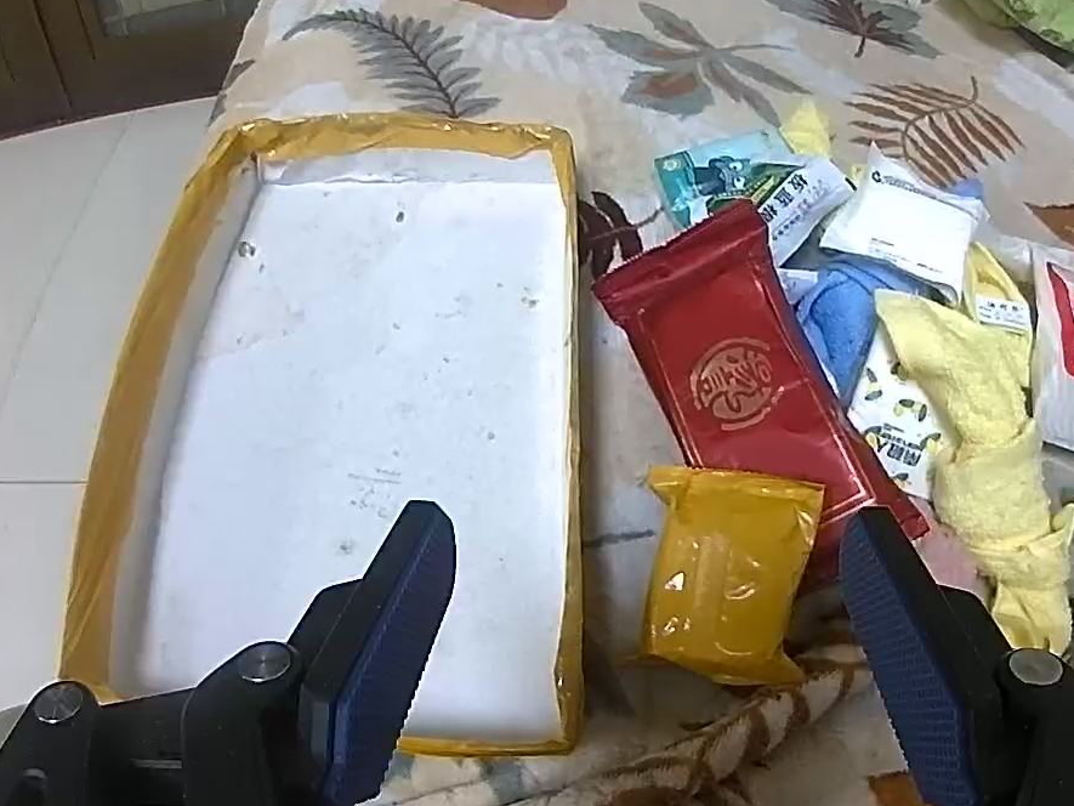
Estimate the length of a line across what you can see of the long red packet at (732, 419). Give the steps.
True size ≈ 6.4 cm
Opposite edges: (680, 448), (821, 371)
Size in pixels = √((821 − 680)² + (448 − 371)²) = 161 px
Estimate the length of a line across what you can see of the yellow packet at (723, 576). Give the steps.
True size ≈ 5.1 cm
Opposite edges: (652, 569), (798, 584)
Size in pixels = √((798 − 652)² + (584 − 569)²) = 147 px
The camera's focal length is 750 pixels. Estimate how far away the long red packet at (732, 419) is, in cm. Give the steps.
Distance = focal length × true size / size in pixels = 750 × 6.4 / 161 = 29.8 cm
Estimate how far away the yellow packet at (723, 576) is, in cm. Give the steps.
Distance = focal length × true size / size in pixels = 750 × 5.1 / 147 = 26.0 cm
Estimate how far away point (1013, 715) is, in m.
0.069
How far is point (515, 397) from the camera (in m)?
0.316
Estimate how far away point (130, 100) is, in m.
1.105
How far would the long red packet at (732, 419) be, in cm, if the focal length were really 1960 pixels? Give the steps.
Distance = focal length × true size / size in pixels = 1960 × 6.4 / 161 = 77.9 cm
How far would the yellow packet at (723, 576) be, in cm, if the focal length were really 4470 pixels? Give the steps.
Distance = focal length × true size / size in pixels = 4470 × 5.1 / 147 = 155.1 cm
